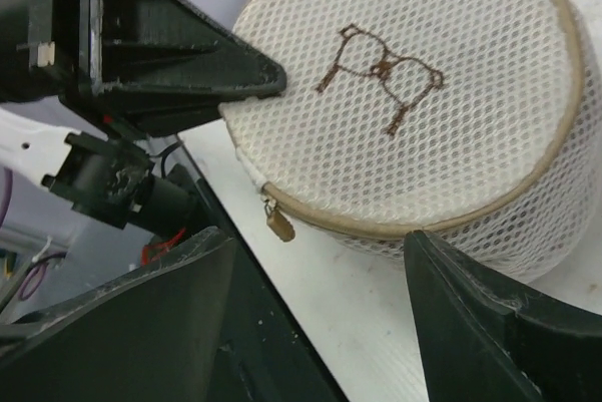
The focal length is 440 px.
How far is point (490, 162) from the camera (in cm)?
17.6
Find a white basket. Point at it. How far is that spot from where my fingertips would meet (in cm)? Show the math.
Where the fingertips would meet: at (316, 237), depth ≈ 14.9 cm
White basket: at (427, 131), depth ≈ 18.4 cm
Forward = object depth - fingertip depth = 18.4 - 14.9 = 3.5 cm
Right of the fingertips ≈ 4.6 cm
Down from the fingertips ≈ -4.0 cm
Straight-line distance = √(forward² + right² + down²) = √(3.5² + 4.6² + (-4.0)²) = 7.0 cm
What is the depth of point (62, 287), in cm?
69.1
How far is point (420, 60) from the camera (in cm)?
19.3
